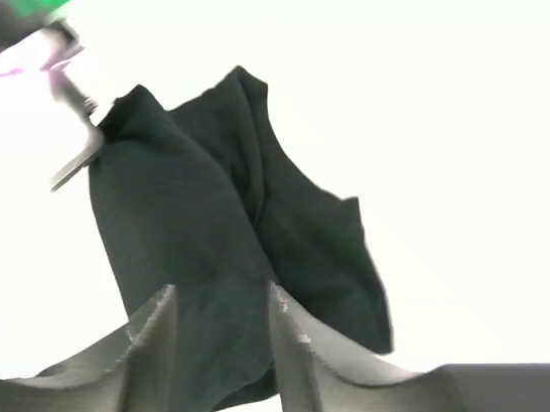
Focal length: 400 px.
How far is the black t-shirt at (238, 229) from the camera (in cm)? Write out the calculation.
Physical size ≈ 18.8 cm
Edges: (114, 271), (336, 197)
Apparent size = √((336 - 114)² + (271 - 197)²) = 234 px
Distance = focal length × physical size / apparent size = 400 × 18.8 / 234 = 32.1 cm
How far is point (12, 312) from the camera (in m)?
0.338
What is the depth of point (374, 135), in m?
0.335
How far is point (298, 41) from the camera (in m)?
0.377
